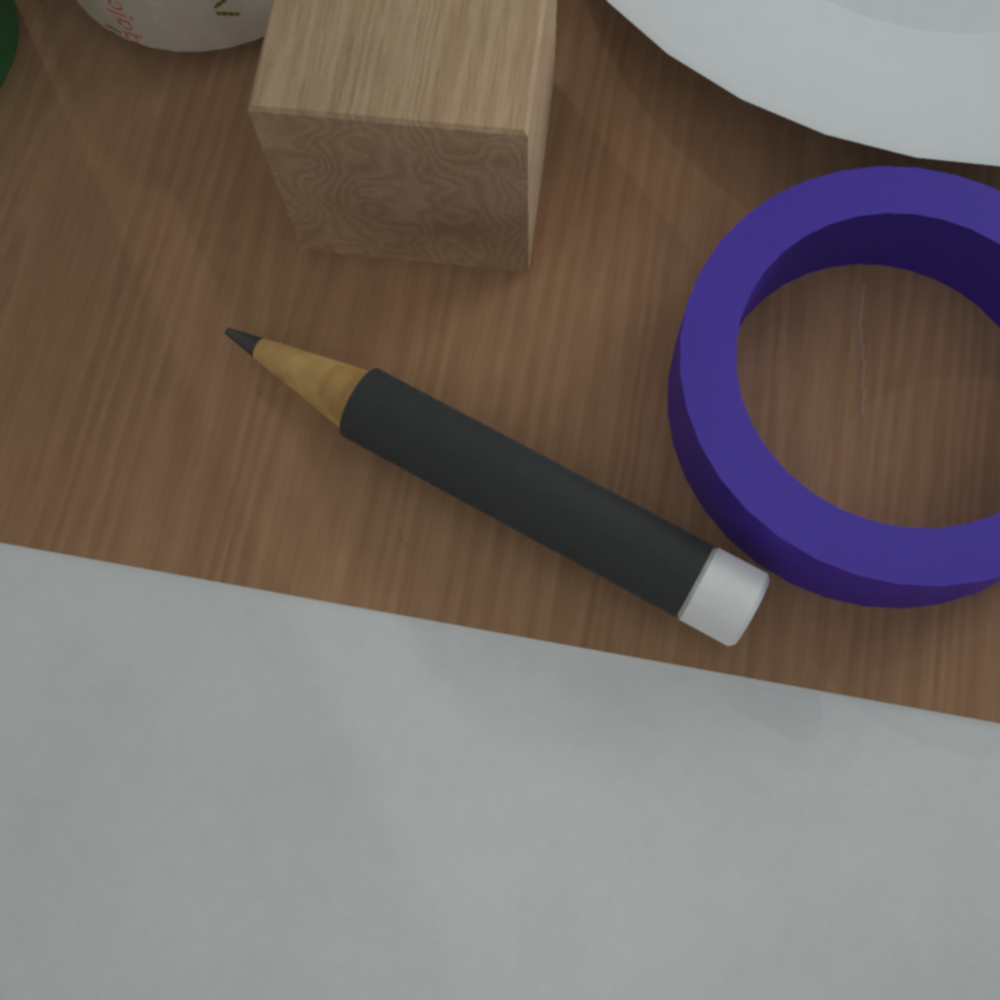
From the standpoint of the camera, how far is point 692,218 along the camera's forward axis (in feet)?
0.923

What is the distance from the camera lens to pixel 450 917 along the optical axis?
0.770 ft

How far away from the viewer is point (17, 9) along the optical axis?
1.006 feet

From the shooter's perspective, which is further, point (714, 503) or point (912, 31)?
point (912, 31)

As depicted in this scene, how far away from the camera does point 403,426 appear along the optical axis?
0.248 m

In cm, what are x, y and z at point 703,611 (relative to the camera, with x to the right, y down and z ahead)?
(4.4, 2.4, 23.6)

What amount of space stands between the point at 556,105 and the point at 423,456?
11.1cm

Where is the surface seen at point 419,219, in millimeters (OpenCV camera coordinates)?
(-19, -67, 259)

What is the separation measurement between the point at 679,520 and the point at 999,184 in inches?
4.90

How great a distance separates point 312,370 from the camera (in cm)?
25.6

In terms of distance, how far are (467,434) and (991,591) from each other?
126mm

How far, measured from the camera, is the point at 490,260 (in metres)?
0.274

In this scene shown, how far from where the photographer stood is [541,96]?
0.251 meters

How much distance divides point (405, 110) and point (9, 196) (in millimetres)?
128

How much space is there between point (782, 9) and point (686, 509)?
13.9 centimetres

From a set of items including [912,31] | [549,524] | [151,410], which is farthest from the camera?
[912,31]

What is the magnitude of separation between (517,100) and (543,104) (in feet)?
0.129

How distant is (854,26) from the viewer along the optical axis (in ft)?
0.951

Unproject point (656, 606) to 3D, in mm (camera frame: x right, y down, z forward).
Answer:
(35, 24, 244)

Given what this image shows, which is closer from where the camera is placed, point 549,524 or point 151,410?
point 549,524

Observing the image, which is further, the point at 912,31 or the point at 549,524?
the point at 912,31

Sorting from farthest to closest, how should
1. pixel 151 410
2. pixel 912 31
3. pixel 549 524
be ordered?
pixel 912 31 > pixel 151 410 > pixel 549 524

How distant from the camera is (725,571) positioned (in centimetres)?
23.6
